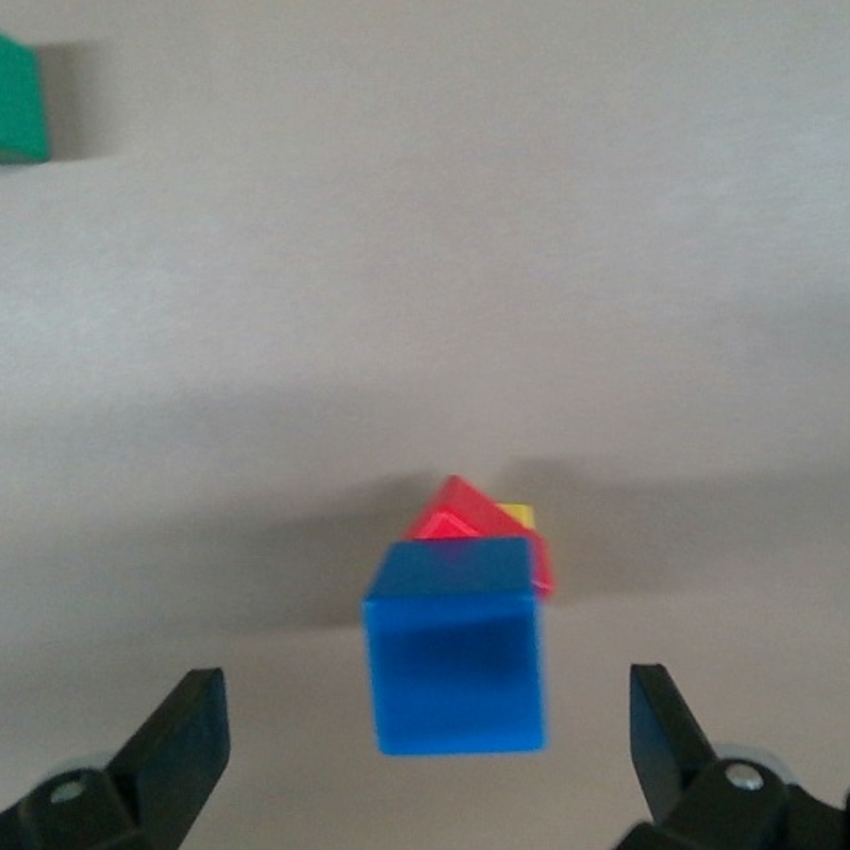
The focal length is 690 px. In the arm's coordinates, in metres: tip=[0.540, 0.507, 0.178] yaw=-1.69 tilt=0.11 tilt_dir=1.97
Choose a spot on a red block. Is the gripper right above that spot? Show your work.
Red block: at (473, 521)
Going straight down, the gripper lands at: (436, 649)
Offset right in the picture ≈ 0.004 m
Offset up in the picture ≈ 0.014 m
Picture right, in the arm's axes = (cos(yaw), sin(yaw)) = (cos(-1.69), sin(-1.69)) = (-0.119, -0.993)
Picture up, in the arm's axes = (-sin(yaw), cos(yaw)) = (0.993, -0.119)
Move = offset right * picture right + offset up * picture up = 0.004 * (-0.119, -0.993) + 0.014 * (0.993, -0.119) = (0.013, -0.006) m
Goal = tip + move = (0.540, 0.507) + (0.013, -0.006) = (0.553, 0.501) m
Distance to move = sqrt(0.013^2 + (-0.006)^2) = 0.014 m
Lined up (within 0.02 m)? 0.014 < 0.02, so yes
